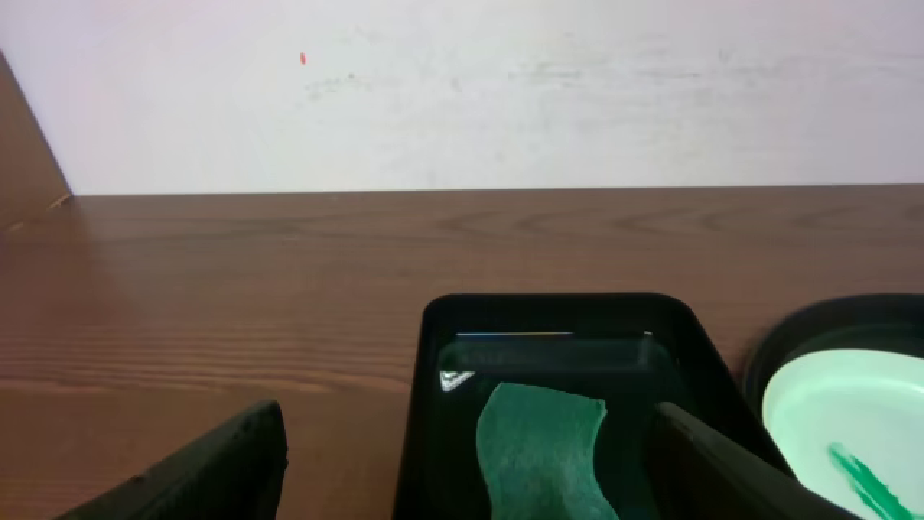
Must the end effector translate rightward to align with the rough green sponge?
yes

How far across, left or right, is the white plate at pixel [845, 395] from the jaws? Measure in cm. Number only. Count left as positive.
-24.3

how much further does the gripper need to advance to be level with the rough green sponge
Measure in cm. Number only.
12.2

